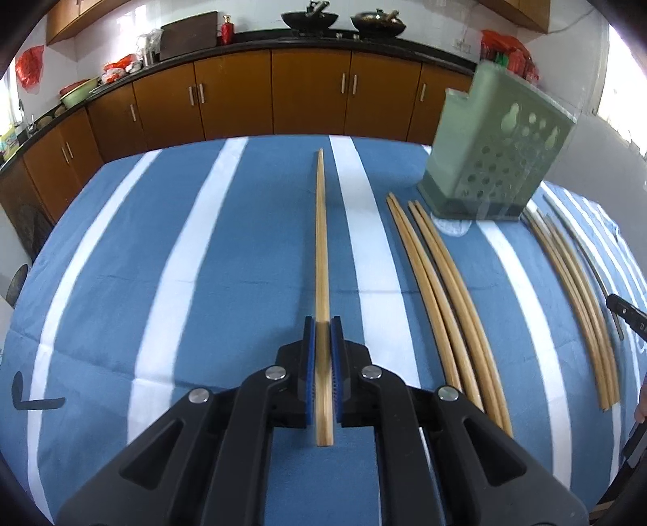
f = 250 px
Question: From this vantage point, how far off is pixel (238, 120)?
Answer: Approx. 108.0 cm.

Question: Guess how far pixel (478, 150) is from the lens.
Answer: Approx. 14.7 cm.

Question: Tell me the depth offset from pixel (354, 467) to pixel (415, 345).
Answer: Approx. 4.2 cm.

Question: I'm checking: pixel (371, 290) further than 6.4 cm from the camera? Write 1 for yes and 0 for no.
Answer: 1

Question: Find the depth of pixel (467, 449).
Answer: Approx. 4.0 cm.

